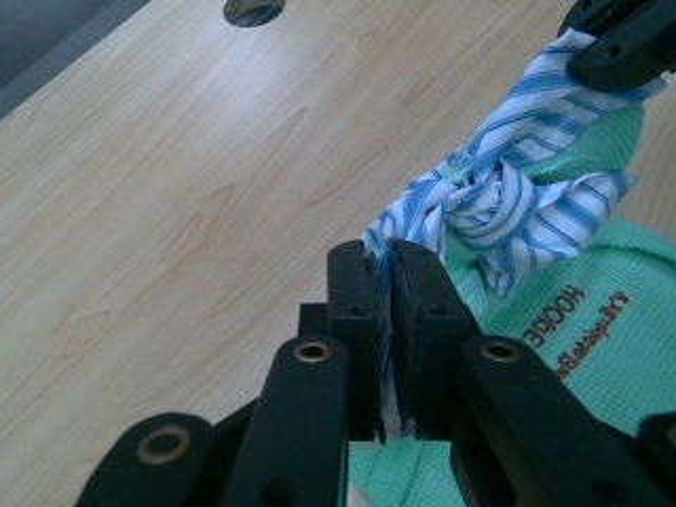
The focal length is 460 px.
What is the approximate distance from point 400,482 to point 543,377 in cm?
15.1

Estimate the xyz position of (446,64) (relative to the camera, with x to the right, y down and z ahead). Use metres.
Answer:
(0.071, -0.124, 0.301)

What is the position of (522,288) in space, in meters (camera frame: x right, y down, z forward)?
(0.088, 0.017, 0.219)

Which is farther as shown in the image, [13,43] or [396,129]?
[13,43]

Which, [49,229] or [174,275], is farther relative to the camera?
[49,229]

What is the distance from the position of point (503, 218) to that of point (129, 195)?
0.238 meters

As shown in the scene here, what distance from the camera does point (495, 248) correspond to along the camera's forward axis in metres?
0.124

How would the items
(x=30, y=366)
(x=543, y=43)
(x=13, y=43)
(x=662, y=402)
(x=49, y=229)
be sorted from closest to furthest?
(x=662, y=402) < (x=30, y=366) < (x=49, y=229) < (x=543, y=43) < (x=13, y=43)

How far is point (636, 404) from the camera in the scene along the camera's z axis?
19.2cm

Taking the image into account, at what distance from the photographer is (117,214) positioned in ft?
0.899

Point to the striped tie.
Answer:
(503, 199)

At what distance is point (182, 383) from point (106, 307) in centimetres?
6.5

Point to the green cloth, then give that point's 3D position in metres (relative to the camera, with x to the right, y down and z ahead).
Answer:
[622, 326], at (0.129, 0.033, 0.209)

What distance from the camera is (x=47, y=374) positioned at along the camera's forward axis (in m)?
0.233

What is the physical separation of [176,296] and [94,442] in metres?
0.079

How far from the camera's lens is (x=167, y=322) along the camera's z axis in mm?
239

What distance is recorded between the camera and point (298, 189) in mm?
269

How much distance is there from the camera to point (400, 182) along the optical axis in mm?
263

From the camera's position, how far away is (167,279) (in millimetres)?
250
